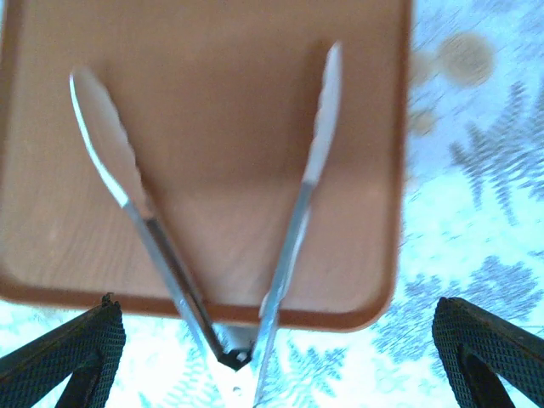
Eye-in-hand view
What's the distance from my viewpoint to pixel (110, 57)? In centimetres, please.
22 cm.

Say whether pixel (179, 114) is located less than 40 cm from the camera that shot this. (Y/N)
Y.

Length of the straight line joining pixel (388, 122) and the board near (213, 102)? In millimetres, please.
119 mm.

